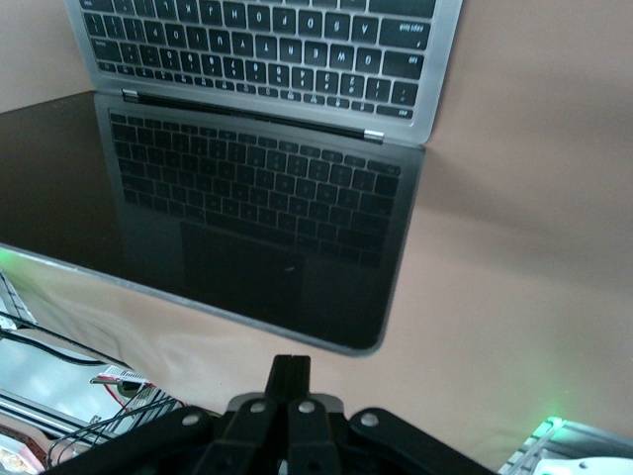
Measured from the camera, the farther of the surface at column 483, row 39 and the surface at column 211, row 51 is the surface at column 211, row 51.
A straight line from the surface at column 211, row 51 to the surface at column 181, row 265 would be 8.2 inches long.
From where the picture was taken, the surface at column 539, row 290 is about 13.2 inches away.
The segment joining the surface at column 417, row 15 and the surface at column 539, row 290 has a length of 9.8 inches.
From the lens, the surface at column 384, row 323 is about 5.3 inches away.
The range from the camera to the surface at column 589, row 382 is 15.1 inches.
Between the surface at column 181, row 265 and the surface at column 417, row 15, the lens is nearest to the surface at column 181, row 265.
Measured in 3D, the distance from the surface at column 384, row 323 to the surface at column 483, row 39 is 8.1 inches.
